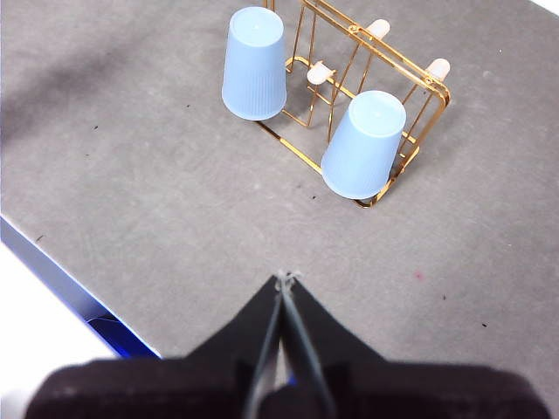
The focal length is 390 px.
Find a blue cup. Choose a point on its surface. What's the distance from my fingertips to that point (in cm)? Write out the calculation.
Where the fingertips would meet: pixel (286, 284), depth ~ 13.4 cm
Blue cup: pixel (253, 92), depth ~ 43.8 cm
Forward = object depth - fingertip depth = 43.8 - 13.4 = 30.4 cm
Right of the fingertips ~ -3.6 cm
Down from the fingertips ~ -15.5 cm
Total distance = sqrt(forward**2 + right**2 + down**2) = sqrt(30.4**2 + (-3.6)**2 + (-15.5)**2) = 34.3 cm
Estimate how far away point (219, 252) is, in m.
0.469
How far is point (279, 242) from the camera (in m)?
0.479
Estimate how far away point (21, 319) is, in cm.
44.0
